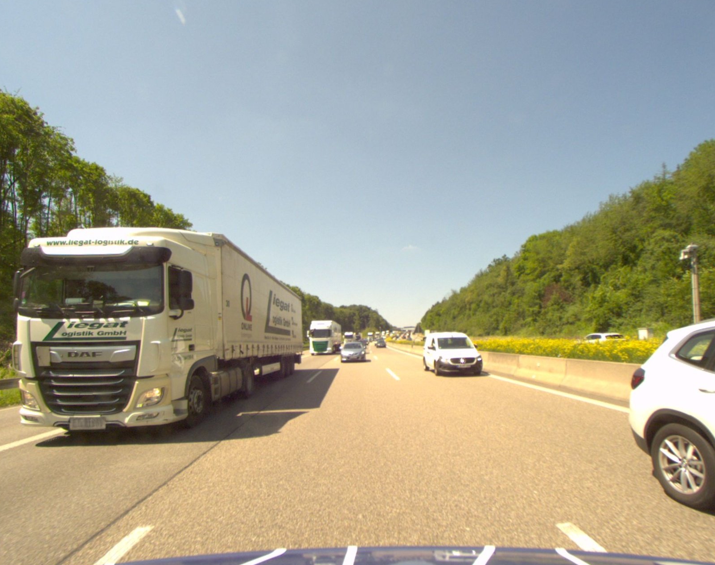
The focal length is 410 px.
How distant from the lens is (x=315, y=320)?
47677 mm

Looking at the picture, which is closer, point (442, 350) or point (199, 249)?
point (199, 249)

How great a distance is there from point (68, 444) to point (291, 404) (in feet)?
16.4

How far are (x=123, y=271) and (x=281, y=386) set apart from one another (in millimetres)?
9233

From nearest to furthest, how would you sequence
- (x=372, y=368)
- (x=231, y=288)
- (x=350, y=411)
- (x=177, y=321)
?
(x=177, y=321) → (x=350, y=411) → (x=231, y=288) → (x=372, y=368)

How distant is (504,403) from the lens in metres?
9.50

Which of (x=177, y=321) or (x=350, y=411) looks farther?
(x=350, y=411)

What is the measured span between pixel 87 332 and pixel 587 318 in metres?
68.0

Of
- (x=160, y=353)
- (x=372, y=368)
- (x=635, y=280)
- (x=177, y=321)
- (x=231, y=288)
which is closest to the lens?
(x=160, y=353)

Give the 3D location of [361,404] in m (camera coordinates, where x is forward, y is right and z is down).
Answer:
(9.93, 0.08, 3.11)

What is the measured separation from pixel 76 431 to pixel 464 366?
46.5 feet

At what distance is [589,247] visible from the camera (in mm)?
74849

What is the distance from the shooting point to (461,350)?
17.7 metres

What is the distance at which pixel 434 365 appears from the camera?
55.7 feet

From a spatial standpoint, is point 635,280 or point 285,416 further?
point 635,280

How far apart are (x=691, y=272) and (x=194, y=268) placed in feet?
153

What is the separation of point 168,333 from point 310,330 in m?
39.4

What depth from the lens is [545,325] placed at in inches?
2876

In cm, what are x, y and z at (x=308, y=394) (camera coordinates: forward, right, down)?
(1242, -159, 356)

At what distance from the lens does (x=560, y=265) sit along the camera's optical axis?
80889mm

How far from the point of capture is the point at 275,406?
33.2 ft

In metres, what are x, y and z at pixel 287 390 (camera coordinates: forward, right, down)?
(13.56, -2.44, 3.74)

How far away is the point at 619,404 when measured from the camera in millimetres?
4142
